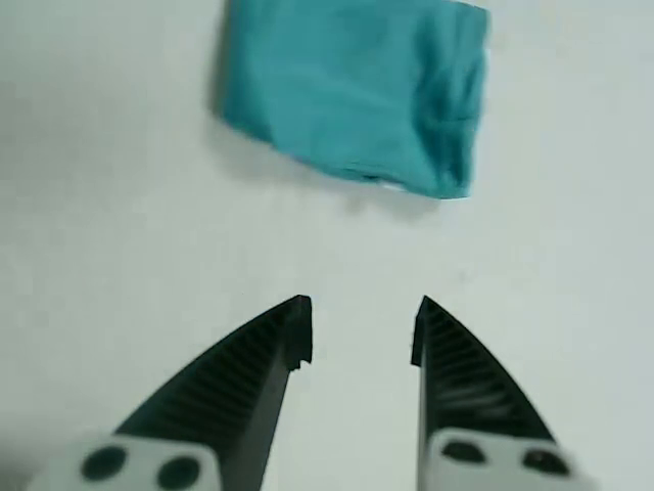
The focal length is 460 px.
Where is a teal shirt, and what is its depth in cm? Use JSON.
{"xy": [359, 86], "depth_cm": 29.2}
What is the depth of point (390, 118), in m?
0.30
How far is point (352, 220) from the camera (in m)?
0.32
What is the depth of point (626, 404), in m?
0.37
